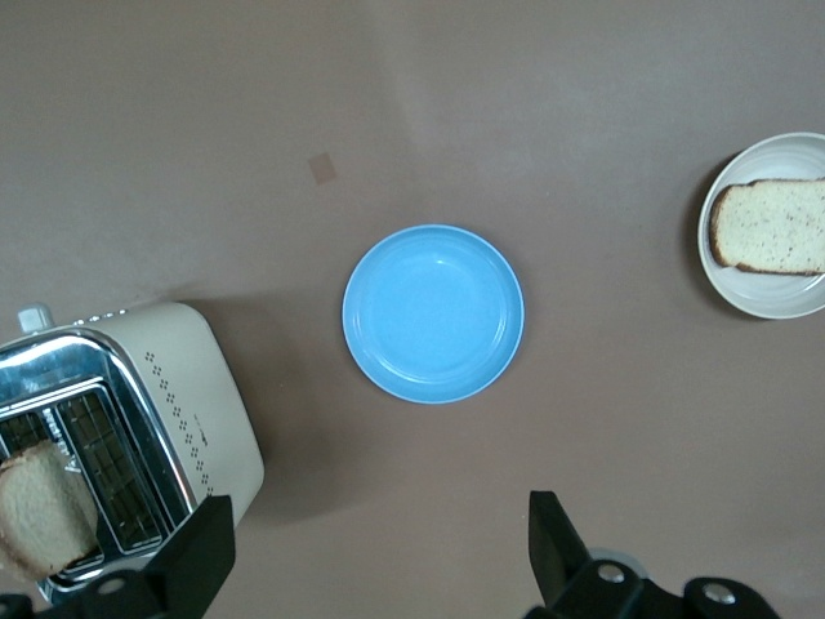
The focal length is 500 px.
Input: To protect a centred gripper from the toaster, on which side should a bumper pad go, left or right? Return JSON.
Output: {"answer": "left"}
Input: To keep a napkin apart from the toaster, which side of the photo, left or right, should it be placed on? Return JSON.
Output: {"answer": "right"}
